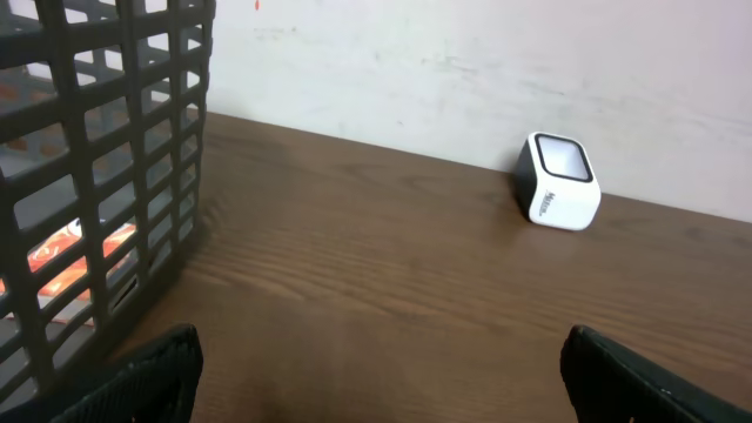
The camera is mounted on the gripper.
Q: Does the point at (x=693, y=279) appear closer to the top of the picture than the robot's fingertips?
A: yes
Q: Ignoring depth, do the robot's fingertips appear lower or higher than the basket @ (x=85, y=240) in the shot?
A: lower
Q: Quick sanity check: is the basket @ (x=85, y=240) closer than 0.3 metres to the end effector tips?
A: yes
